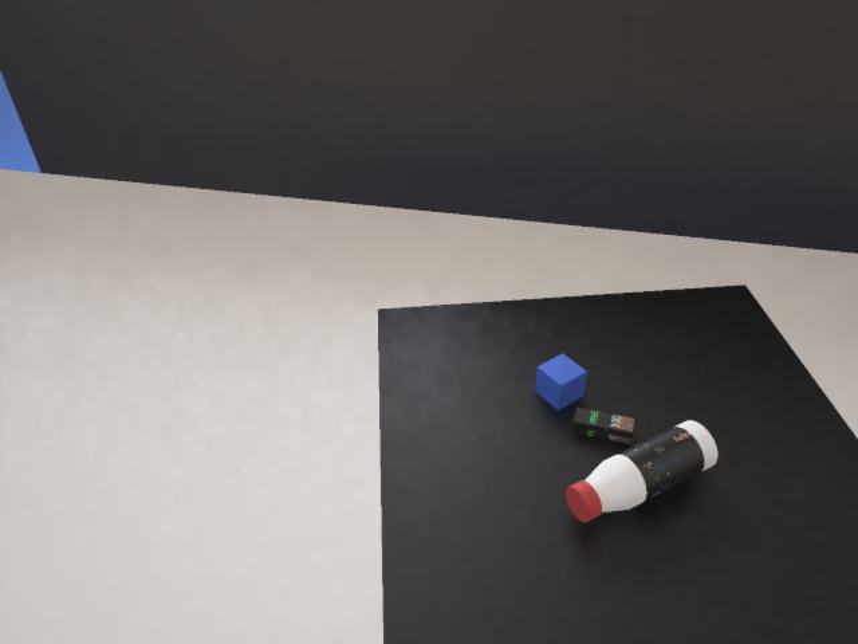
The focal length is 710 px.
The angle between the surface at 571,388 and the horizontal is 89°.
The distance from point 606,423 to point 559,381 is 6 cm.
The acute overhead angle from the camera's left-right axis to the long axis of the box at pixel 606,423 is 18°.
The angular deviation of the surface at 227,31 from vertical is 0°.
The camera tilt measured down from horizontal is 38°.
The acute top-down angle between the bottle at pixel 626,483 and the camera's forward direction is 63°.
